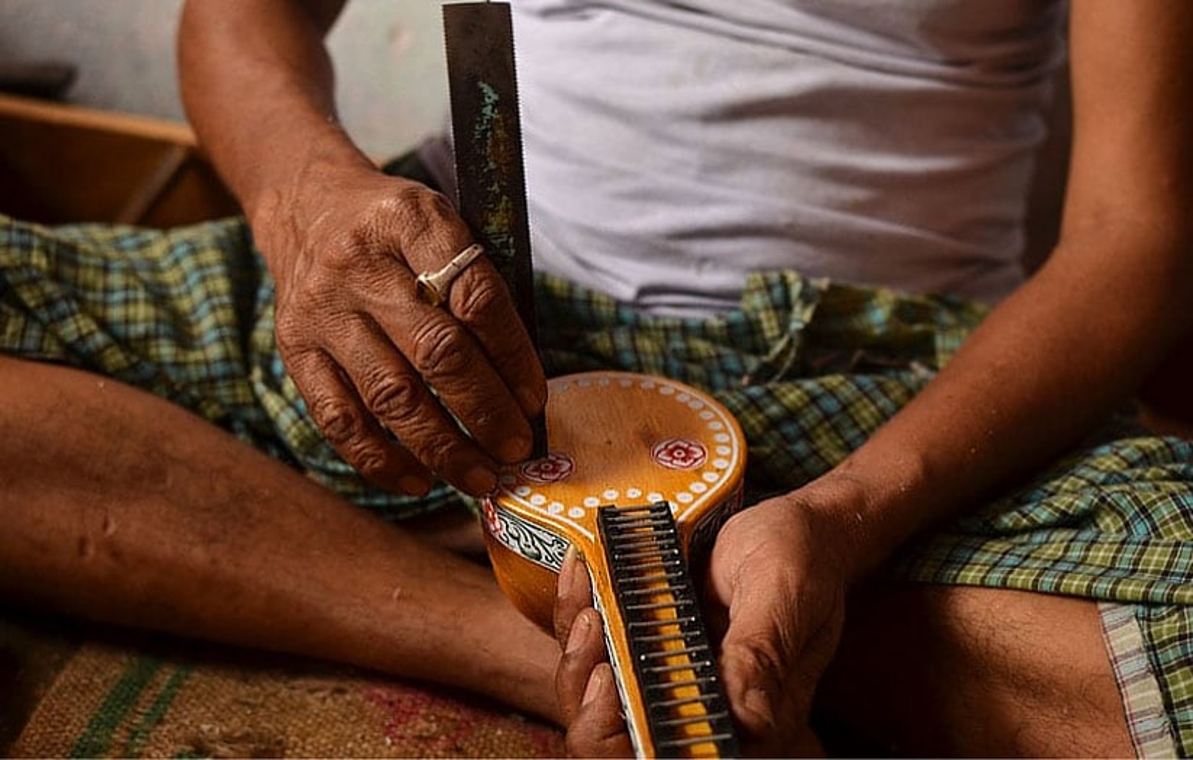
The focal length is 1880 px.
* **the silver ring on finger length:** 0.02 metres
